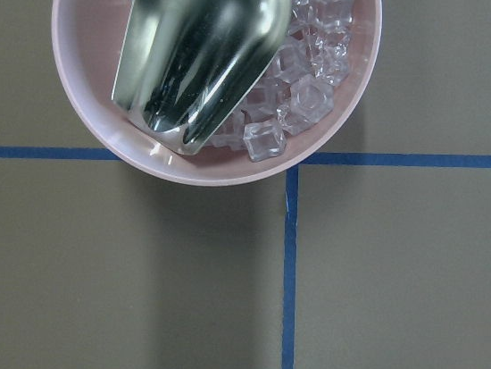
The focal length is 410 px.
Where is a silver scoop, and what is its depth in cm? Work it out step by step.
Pixel: (210, 16)
Opposite edges: (128, 27), (270, 61)
Size in the image = sqrt((270 - 128)^2 + (61 - 27)^2) = 146 px
Actual size ≈ 9.5 cm
Depth = focal length * actual size / size in the image = 410 * 9.5 / 146 = 26.7 cm
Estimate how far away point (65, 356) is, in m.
0.35
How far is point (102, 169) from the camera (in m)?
0.35
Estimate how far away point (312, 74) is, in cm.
29.0
